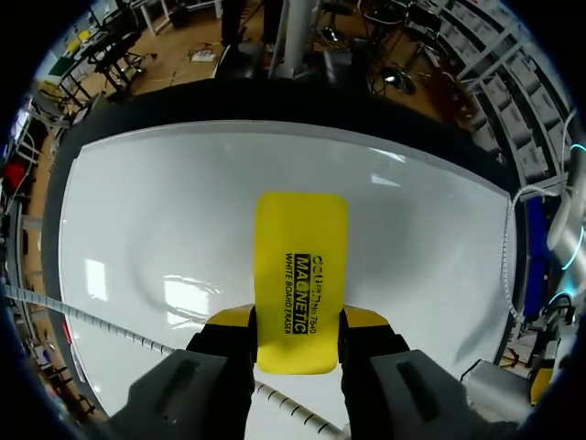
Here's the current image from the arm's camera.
front-most of the yellow eraser at (301, 260), the whiteboard at (166, 220): the yellow eraser
pixel (243, 291) depth value: 6 in
d(the whiteboard at (166, 220), pixel (243, 291)): 4 in
pixel (416, 88) camera range: 47 in
pixel (394, 81) z-depth: 44 in
